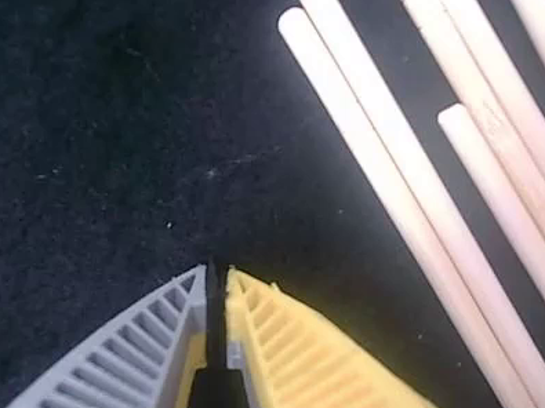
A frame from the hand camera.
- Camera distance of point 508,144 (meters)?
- It's roughly 0.120 meters from the lens.
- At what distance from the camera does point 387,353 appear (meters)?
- Somewhere near 0.127 meters.
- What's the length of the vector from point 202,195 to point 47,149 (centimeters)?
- approx 3.2 centimeters
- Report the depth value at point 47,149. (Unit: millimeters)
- Its depth is about 125 millimeters.
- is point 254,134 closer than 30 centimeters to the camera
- yes
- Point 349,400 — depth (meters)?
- About 0.093 meters from the camera.
